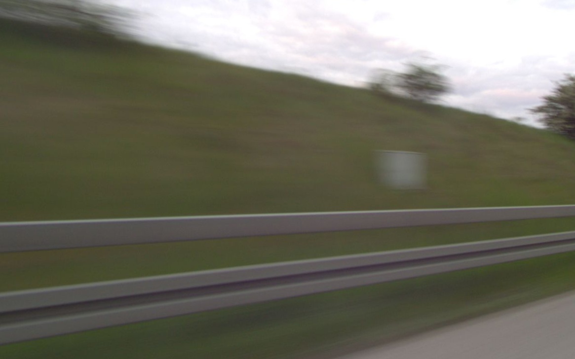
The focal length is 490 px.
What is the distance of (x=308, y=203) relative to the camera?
9.63 meters

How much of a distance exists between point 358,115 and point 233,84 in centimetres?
451

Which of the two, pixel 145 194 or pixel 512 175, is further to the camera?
pixel 512 175

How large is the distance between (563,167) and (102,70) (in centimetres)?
1884

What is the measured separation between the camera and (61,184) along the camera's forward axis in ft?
25.7

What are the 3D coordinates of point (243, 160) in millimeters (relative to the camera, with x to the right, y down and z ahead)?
(-931, -385, 10656)

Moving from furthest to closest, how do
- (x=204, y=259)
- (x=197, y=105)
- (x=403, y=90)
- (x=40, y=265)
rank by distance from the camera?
(x=403, y=90) → (x=197, y=105) → (x=204, y=259) → (x=40, y=265)

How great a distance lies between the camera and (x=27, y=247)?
350cm

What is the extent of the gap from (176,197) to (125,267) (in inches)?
76.1

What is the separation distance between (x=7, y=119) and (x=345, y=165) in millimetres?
7069

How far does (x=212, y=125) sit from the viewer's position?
11868 mm

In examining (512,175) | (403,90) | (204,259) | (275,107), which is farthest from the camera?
(403,90)

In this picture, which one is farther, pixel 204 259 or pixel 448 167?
pixel 448 167

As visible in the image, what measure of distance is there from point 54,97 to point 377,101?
1238cm

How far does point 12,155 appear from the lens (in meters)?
7.91

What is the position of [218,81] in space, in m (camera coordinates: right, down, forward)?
(-2.19, -3.03, 16.20)

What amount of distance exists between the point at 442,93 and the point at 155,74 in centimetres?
1505

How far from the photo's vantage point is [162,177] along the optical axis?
9017 mm

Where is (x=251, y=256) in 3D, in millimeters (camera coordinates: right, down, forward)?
(-515, 1094, 7316)

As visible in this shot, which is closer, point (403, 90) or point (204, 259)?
point (204, 259)

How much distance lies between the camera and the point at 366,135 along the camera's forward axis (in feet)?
47.5

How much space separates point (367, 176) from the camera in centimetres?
1195

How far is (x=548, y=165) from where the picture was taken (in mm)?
20314
